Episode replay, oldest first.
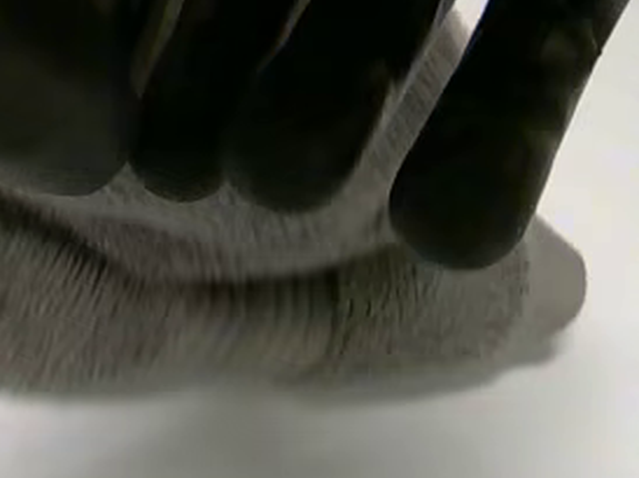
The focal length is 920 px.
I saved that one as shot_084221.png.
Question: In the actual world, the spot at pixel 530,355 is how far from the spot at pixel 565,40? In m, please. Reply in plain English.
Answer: Around 0.227 m, point to point.

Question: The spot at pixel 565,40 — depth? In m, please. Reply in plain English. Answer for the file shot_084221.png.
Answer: It's roughly 0.124 m from the lens.

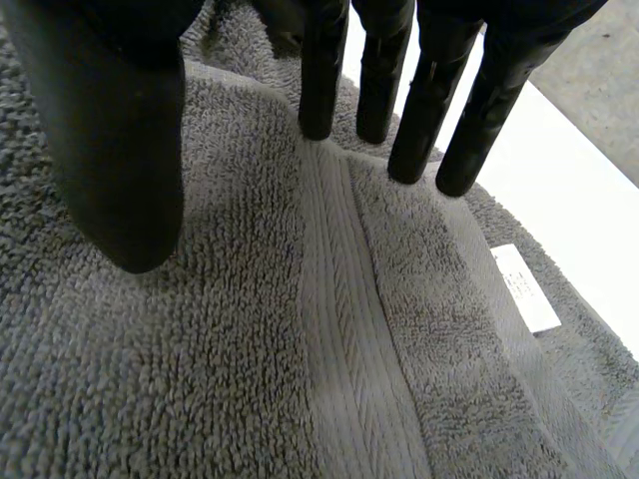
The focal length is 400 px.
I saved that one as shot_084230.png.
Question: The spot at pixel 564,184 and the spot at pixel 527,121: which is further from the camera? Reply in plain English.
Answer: The spot at pixel 527,121 is farther.

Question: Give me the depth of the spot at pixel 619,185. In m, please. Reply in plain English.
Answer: The depth is 0.474 m.

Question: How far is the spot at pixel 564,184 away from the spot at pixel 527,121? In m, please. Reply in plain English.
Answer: 0.121 m or so.

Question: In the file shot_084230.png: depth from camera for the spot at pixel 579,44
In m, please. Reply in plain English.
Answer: The spot at pixel 579,44 sits about 0.557 m away.

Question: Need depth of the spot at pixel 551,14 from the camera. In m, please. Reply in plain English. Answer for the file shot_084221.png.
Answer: About 0.124 m.

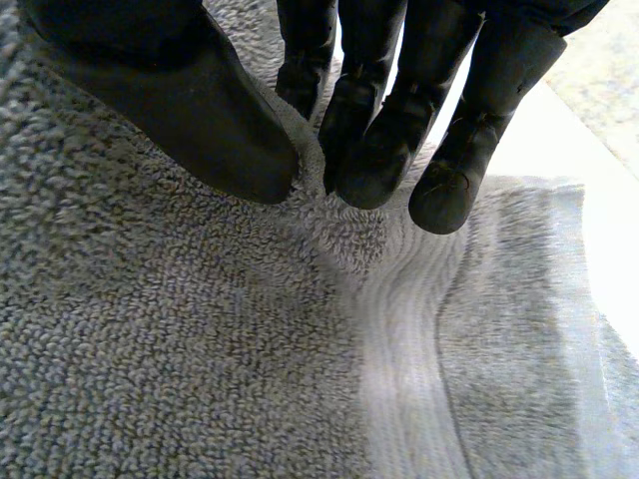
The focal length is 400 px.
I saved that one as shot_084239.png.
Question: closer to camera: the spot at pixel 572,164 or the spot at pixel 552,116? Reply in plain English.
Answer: The spot at pixel 572,164 is nearer the lens.

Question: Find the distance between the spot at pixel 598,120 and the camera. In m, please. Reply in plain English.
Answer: About 0.572 m.

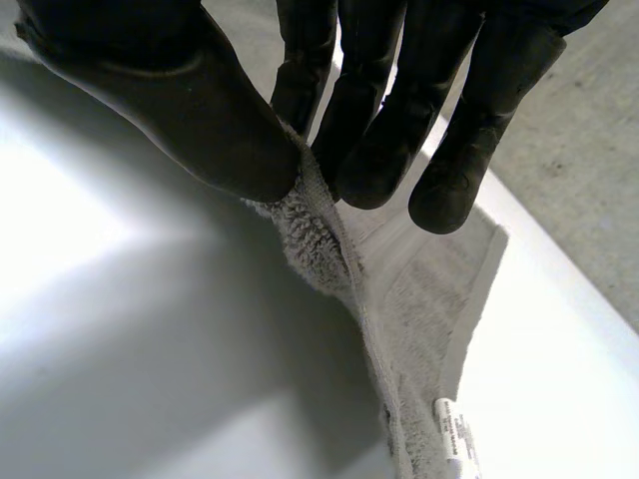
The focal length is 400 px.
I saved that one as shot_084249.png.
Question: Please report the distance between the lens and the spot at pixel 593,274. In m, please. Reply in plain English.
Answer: 0.597 m from the camera.

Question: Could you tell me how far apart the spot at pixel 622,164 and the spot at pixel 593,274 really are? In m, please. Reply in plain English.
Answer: ~0.167 m

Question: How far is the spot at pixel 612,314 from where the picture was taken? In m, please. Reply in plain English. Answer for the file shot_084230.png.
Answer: Maybe 0.302 m.

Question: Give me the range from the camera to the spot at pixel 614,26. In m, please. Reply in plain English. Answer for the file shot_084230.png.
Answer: The depth is 0.521 m.

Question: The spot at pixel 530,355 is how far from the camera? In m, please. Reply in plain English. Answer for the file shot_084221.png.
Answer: The depth is 0.337 m.

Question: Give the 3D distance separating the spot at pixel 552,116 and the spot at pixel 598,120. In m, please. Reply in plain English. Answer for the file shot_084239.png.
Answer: I get 0.079 m.

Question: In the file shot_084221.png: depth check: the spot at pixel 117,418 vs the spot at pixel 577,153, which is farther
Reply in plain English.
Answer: Looks like the spot at pixel 577,153.

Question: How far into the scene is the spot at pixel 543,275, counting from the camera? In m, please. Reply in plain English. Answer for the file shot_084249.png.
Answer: Roughly 0.523 m.

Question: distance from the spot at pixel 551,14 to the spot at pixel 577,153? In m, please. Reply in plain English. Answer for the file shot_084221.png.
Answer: Straight line: 0.326 m.

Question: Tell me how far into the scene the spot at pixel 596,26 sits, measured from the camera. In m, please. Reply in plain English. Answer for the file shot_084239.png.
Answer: 0.585 m, roughly.

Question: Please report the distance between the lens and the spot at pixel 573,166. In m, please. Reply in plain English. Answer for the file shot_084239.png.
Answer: The camera is 0.467 m from the spot at pixel 573,166.

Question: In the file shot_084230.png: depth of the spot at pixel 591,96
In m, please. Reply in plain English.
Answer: The depth is 0.543 m.

